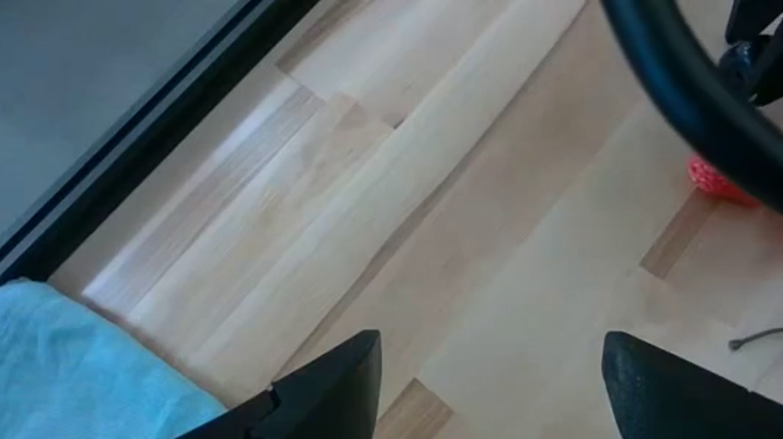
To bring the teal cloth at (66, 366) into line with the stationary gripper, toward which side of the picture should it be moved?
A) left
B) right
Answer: B
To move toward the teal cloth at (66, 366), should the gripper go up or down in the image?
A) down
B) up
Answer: A
